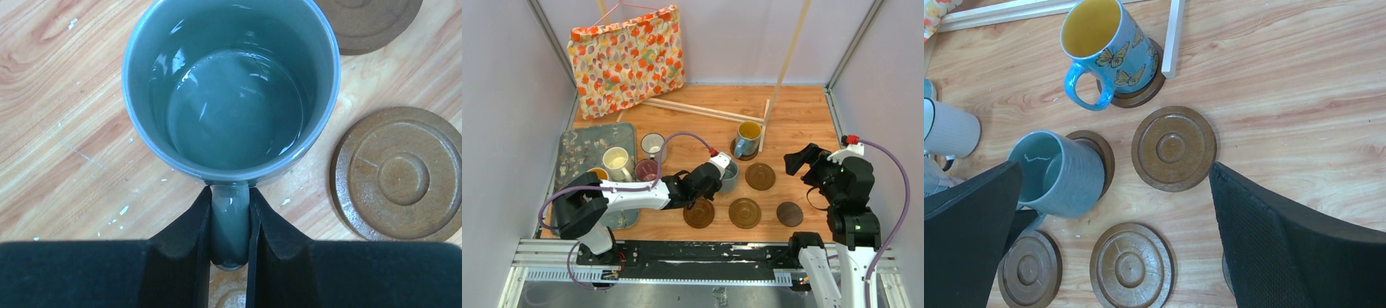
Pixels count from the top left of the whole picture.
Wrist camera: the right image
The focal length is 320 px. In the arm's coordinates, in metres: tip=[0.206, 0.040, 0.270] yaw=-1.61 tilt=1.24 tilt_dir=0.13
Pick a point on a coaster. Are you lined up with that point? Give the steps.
Coaster: at (1141, 92)
Spot straight below the gripper: (1219, 210)
Offset right in the image ≈ -0.089 m
Offset up in the image ≈ 0.161 m
Image right, in the arm's axes = (cos(yaw), sin(yaw)) = (cos(-1.61), sin(-1.61)) = (-0.039, -0.999)
Image up, in the arm's axes = (-sin(yaw), cos(yaw)) = (0.999, -0.039)
Move = offset right · image right + offset up · image up = -0.089 · (-0.039, -0.999) + 0.161 · (0.999, -0.039) = (0.164, 0.083) m
Target = tip + move = (0.206, 0.040) + (0.164, 0.083) = (0.370, 0.123) m
Length of the move = √(0.164² + 0.083²) = 0.184 m
Lined up (within 0.02 m)? 0.184 ≥ 0.02, so no
